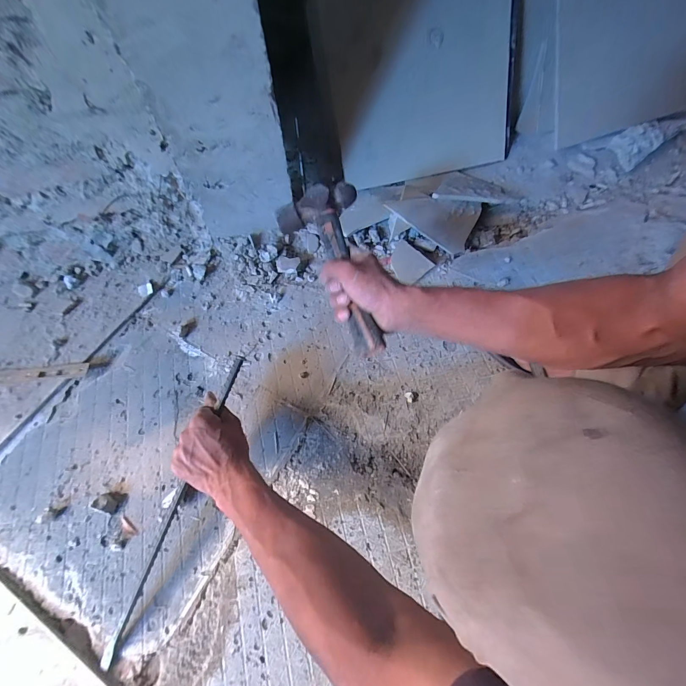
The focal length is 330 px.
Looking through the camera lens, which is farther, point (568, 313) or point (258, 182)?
point (258, 182)

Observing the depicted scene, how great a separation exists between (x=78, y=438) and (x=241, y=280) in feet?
1.23

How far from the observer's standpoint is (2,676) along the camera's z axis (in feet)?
1.30

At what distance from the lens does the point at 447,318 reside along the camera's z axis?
14.11 inches

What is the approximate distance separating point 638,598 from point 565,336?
0.927 feet

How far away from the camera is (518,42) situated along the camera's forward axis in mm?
708

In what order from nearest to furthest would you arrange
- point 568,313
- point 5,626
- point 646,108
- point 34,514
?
point 568,313
point 5,626
point 34,514
point 646,108

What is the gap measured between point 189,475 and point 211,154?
49.0 centimetres

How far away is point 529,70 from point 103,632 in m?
1.27

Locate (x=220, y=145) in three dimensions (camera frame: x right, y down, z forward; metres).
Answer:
(-0.196, -0.317, 0.534)

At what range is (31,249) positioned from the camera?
0.63 m

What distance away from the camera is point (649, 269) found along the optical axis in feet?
2.21

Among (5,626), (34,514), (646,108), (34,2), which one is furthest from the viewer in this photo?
(646,108)

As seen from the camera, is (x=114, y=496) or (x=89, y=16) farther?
(x=114, y=496)

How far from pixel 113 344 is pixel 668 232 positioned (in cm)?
113.0

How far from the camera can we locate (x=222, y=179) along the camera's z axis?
0.58 metres

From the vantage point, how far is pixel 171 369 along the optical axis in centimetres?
58.3

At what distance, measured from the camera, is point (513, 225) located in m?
0.73

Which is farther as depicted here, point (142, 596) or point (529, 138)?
point (529, 138)

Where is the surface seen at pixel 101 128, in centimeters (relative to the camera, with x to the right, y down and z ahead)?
(-35.2, -31.3, 48.5)

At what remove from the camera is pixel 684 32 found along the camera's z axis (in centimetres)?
72.4

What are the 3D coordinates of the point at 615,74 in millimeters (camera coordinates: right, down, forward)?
(608, -598, 740)

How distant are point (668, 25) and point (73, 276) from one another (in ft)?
4.38
